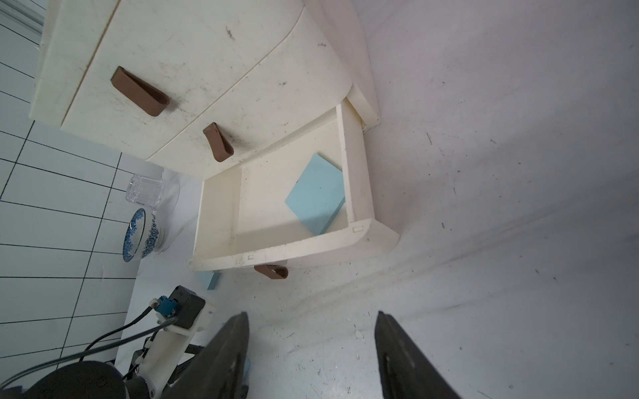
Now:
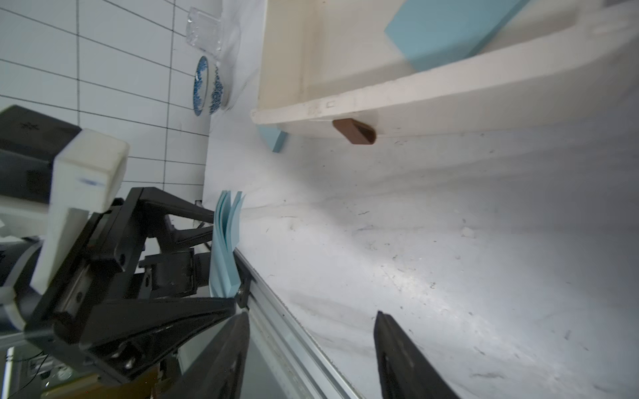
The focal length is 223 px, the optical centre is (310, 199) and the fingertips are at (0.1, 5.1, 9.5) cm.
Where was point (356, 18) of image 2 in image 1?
[268, 192]
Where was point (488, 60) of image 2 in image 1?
[324, 238]
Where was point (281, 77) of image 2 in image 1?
[215, 231]
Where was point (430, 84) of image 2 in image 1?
[303, 248]
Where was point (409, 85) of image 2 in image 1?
[293, 248]
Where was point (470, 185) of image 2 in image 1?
[351, 298]
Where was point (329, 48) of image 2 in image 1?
[252, 208]
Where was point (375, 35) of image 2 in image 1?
[280, 203]
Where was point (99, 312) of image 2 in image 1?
out of view
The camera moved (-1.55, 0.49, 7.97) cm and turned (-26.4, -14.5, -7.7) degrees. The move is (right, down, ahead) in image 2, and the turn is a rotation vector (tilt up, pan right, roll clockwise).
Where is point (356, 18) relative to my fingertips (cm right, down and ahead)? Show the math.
Same point in image 1: (268, 192)
Lens distortion: small, but non-square pixels can throw off triangulation
Depth by eye ~ 22.6 cm
Right of the camera ~ 4.7 cm
Down from the camera ~ -17.2 cm
From the fingertips = (right, down, depth) - fingertips = (4.7, -17.2, 22.6) - (0.1, 5.1, 9.5) = (4.6, -22.3, 13.1) cm
If I closed now, would that point be between the fingertips? no
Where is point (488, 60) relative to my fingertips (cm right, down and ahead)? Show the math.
Same point in image 1: (324, 238)
Lens distortion: small
With the camera's turn undone = (324, 238) rotated by (26.4, 14.5, 7.7) degrees = (386, 138)
Disparity in x = 386 - 488 = -102 px
Pixels from centre = 386 - 310 = 76 px
Depth = (focal length * move right - pixels from centre * move ahead) / disparity = (223 * (-1.55) - 76 * 7.97) / (-102) = (-345.65 - 605.72) / (-102) = -951.37 / (-102) = 9.3 cm
Right of the camera ~ 7.5 cm
Down from the camera ~ -5.5 cm
From the fingertips = (right, down, depth) - fingertips = (7.5, -5.5, 9.3) - (0.1, 5.1, 9.5) = (7.4, -10.6, -0.2) cm
If I closed now, would that point be between the fingertips? no
